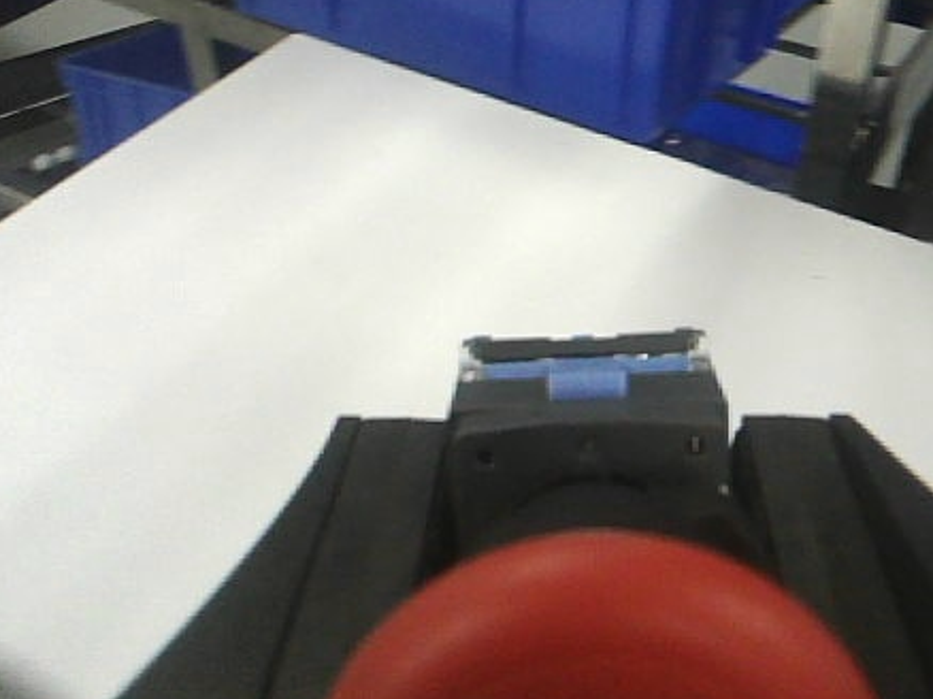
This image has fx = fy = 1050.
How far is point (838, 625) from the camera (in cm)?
9.0
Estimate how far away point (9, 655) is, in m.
0.458
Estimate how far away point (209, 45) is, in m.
1.072
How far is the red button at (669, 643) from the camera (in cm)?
7.5
